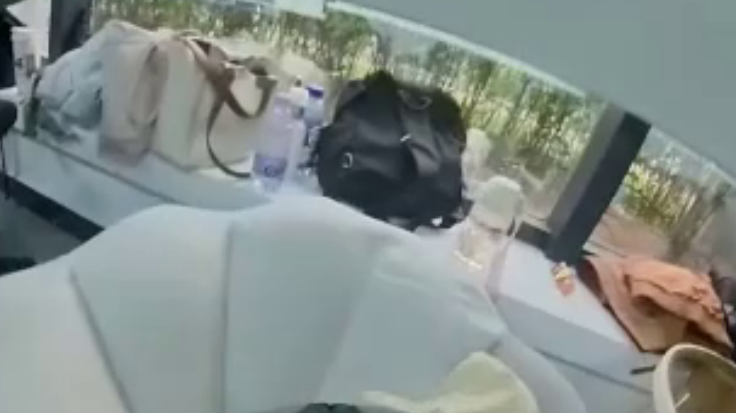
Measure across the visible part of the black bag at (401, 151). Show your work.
Physical size ~ 31.5 cm
Opposite edges: (325, 126), (463, 172)
Size in the image = sqrt((463 - 325)**2 + (172 - 126)**2) = 145 px
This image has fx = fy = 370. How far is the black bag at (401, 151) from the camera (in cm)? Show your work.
Distance from the camera = focal length * physical size / size in the image = 370 * 31.5 / 145 = 80.4 cm
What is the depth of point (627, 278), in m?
0.699
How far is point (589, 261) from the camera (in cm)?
76.7
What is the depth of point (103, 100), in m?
0.644
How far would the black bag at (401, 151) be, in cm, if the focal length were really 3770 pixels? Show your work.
Distance from the camera = focal length * physical size / size in the image = 3770 * 31.5 / 145 = 819.0 cm
